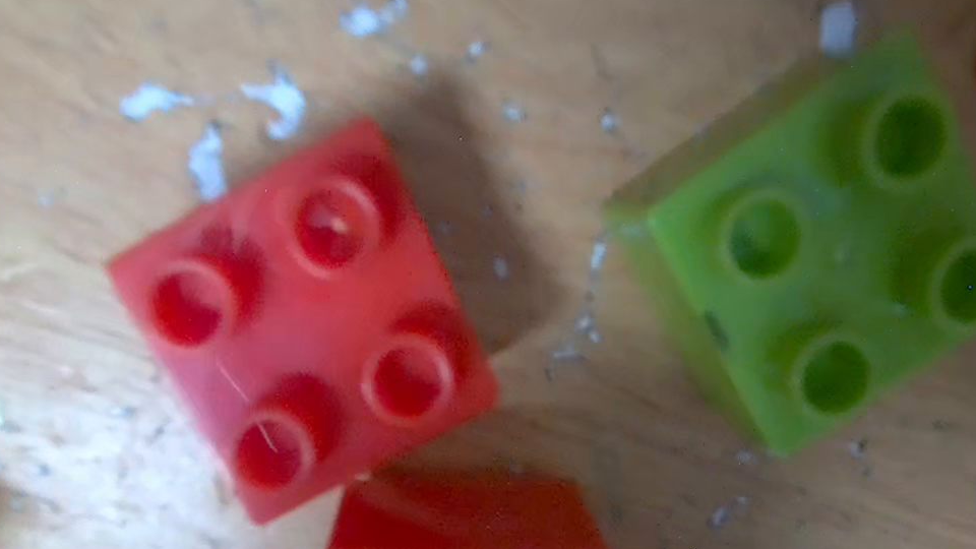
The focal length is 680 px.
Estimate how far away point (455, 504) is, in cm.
8.4
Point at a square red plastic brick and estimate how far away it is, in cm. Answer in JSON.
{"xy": [289, 301], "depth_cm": 7.1}
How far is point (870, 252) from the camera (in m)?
0.073
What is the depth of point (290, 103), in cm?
8.5
